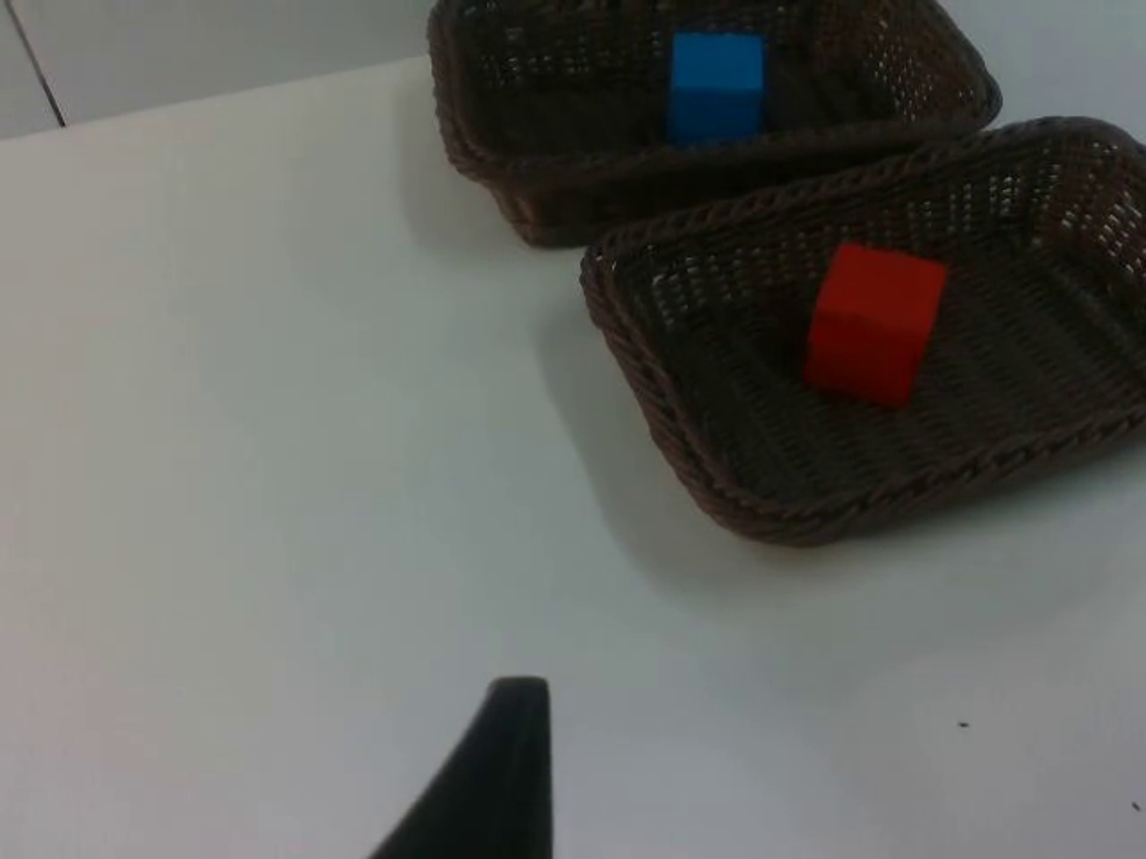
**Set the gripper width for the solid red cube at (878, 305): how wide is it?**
0.049 m

